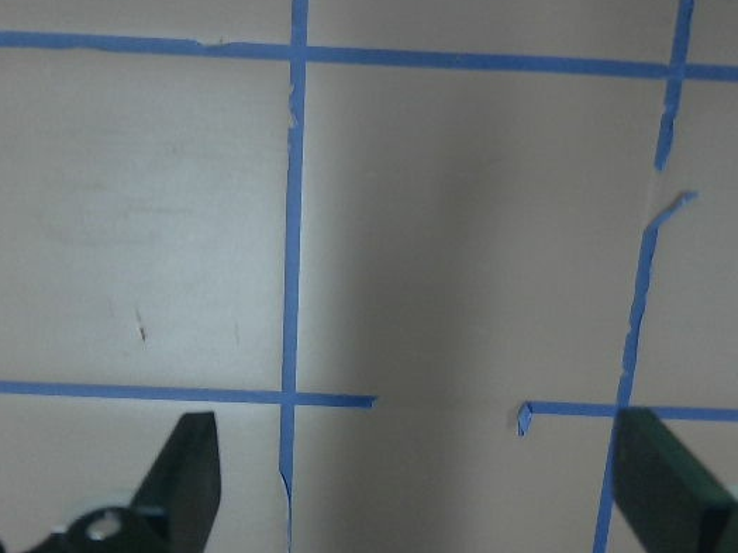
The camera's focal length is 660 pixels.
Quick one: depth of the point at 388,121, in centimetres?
about 42.1 cm
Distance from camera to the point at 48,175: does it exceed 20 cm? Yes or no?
yes
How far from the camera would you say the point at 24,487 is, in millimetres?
about 486 mm
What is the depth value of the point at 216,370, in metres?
about 0.463 m
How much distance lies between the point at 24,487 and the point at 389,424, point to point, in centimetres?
about 27.4 cm
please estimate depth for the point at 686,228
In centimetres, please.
about 44.1 cm
